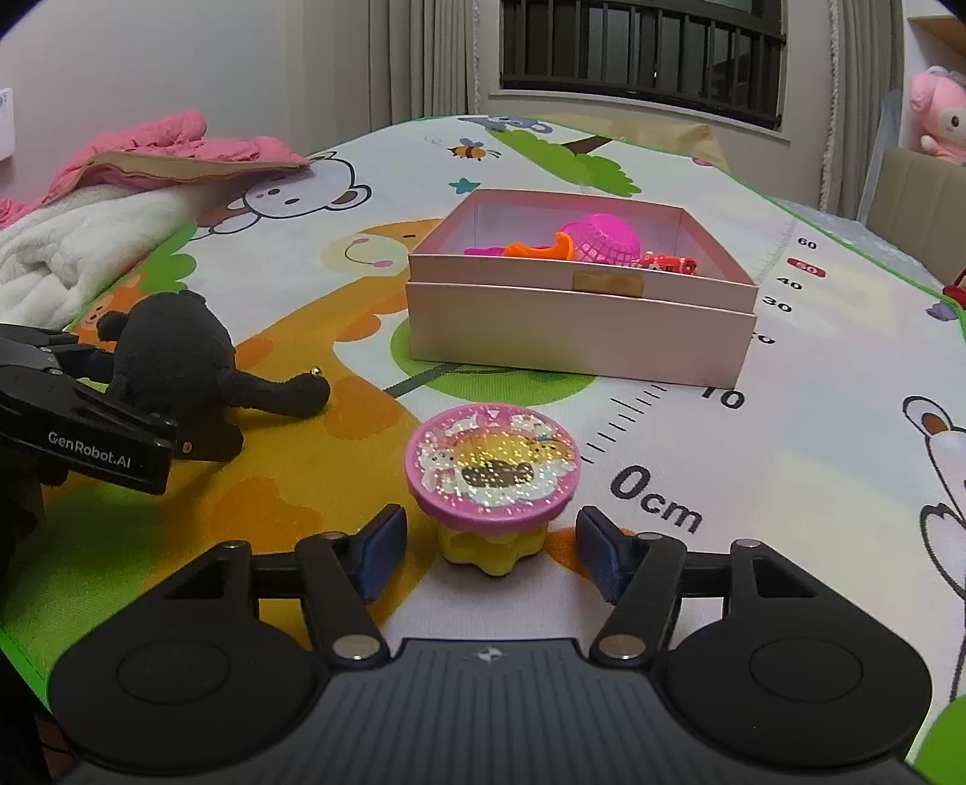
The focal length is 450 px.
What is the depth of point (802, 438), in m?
0.206
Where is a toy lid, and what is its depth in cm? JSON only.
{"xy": [491, 470], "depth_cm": 12.2}
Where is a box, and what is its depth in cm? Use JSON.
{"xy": [548, 314], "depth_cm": 23.6}
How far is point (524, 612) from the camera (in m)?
0.136
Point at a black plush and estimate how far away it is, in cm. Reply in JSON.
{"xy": [175, 369], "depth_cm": 16.9}
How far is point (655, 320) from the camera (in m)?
0.227
